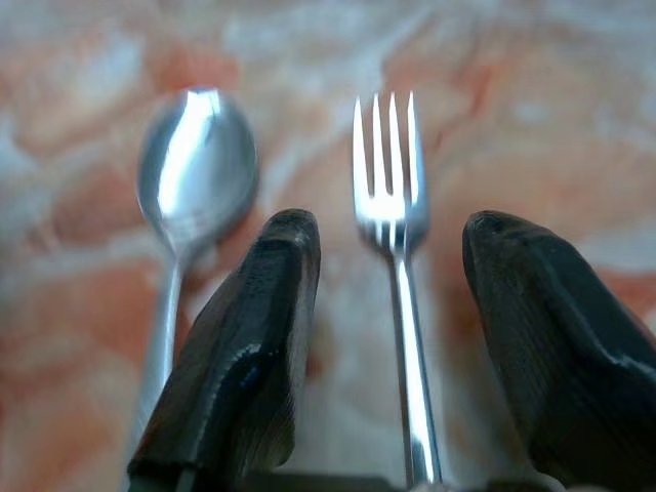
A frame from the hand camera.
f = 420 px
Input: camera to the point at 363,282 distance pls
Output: 4.6 inches
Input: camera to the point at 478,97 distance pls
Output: 6.4 inches
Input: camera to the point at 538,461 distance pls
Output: 2.7 inches
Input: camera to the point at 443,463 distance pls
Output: 3.6 inches
